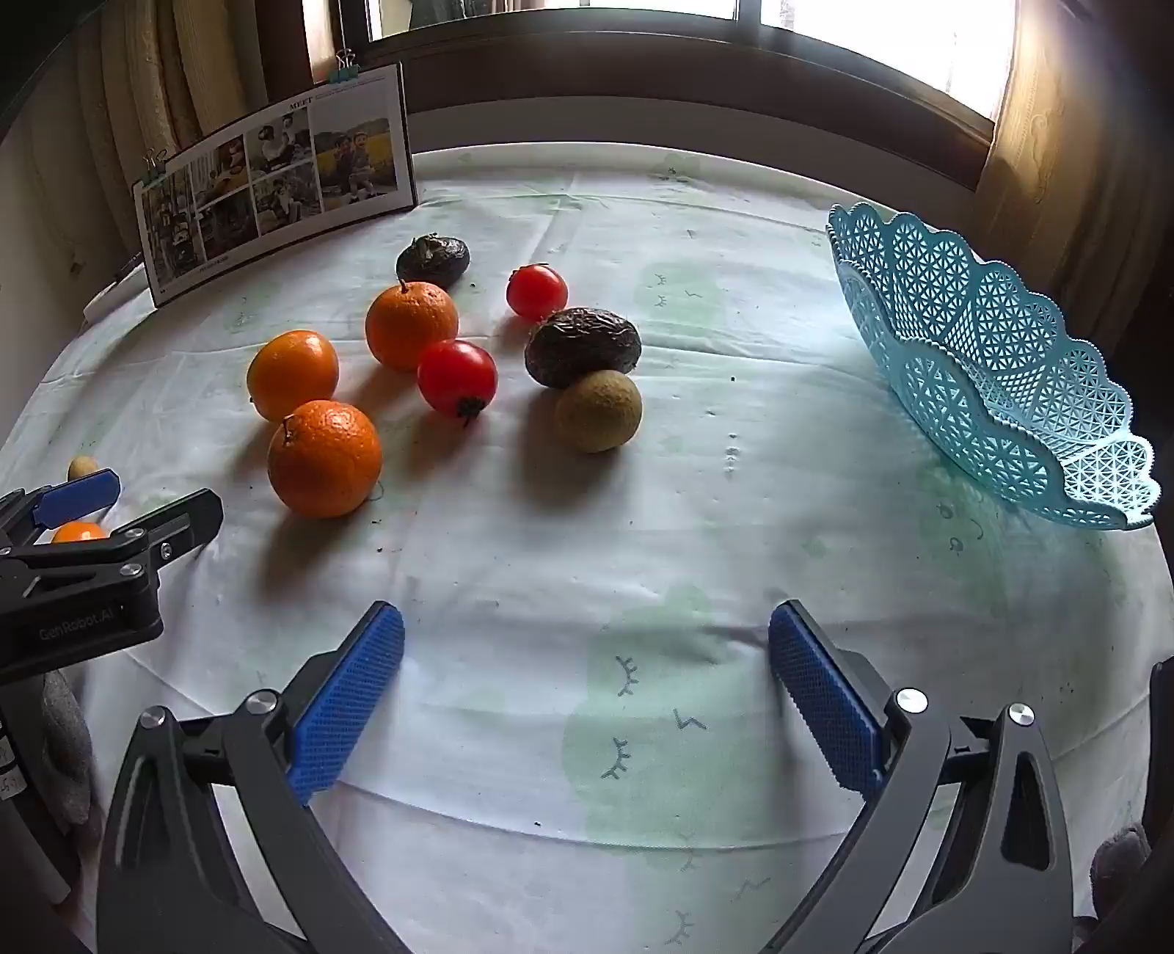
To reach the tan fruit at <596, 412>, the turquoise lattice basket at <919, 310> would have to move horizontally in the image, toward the left.
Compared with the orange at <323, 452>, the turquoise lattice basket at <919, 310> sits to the right in the photo.
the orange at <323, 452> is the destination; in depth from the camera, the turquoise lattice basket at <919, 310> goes closer
